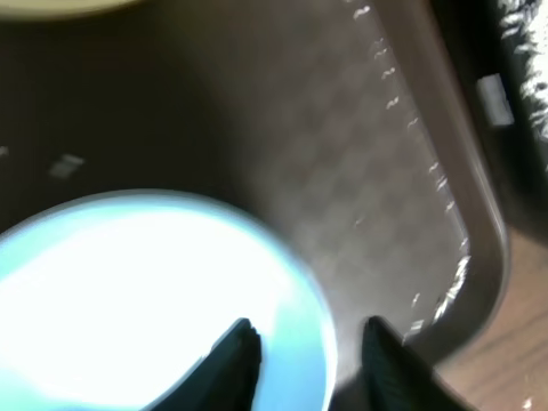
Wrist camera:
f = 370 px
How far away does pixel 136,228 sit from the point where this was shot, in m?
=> It's 0.139 m away.
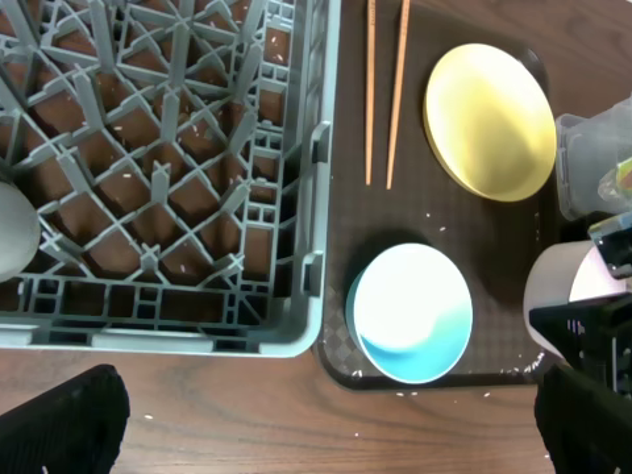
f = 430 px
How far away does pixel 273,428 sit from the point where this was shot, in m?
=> It's 0.361 m away.
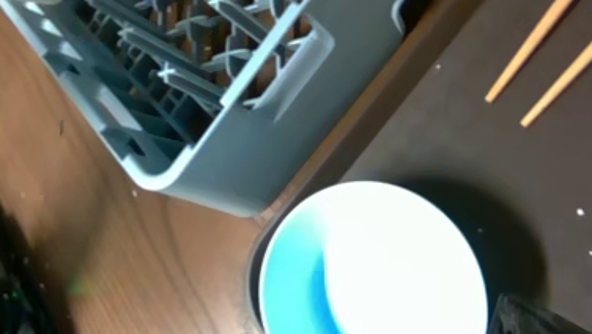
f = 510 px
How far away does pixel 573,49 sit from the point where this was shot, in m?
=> It's 0.291 m away.
